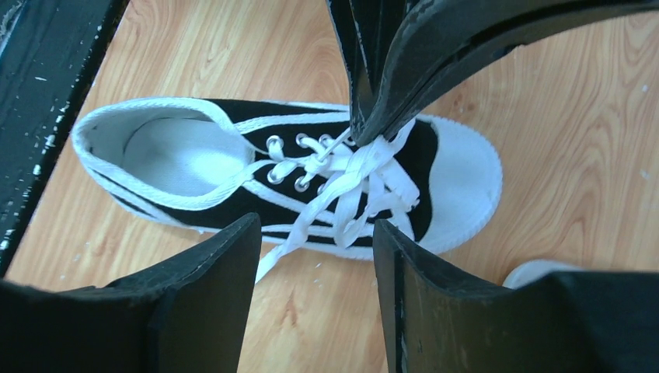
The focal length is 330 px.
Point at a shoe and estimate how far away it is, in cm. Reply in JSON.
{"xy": [197, 161], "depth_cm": 20.9}
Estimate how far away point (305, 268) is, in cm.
23.3
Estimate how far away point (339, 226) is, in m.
0.184
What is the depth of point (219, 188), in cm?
16.8
